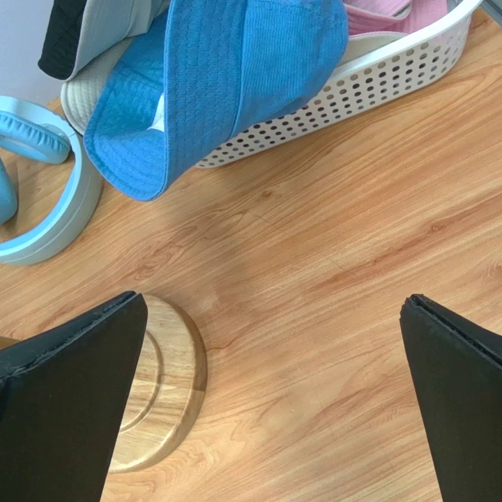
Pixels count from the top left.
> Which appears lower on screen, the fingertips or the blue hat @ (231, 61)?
the fingertips
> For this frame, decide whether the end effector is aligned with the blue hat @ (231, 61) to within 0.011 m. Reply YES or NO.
NO
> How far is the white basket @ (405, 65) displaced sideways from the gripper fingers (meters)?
0.109 m to the right
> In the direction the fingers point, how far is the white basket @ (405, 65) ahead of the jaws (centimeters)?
26.4 cm
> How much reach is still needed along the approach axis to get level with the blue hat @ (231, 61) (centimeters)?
17.8 cm
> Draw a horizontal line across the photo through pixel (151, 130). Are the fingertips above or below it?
below
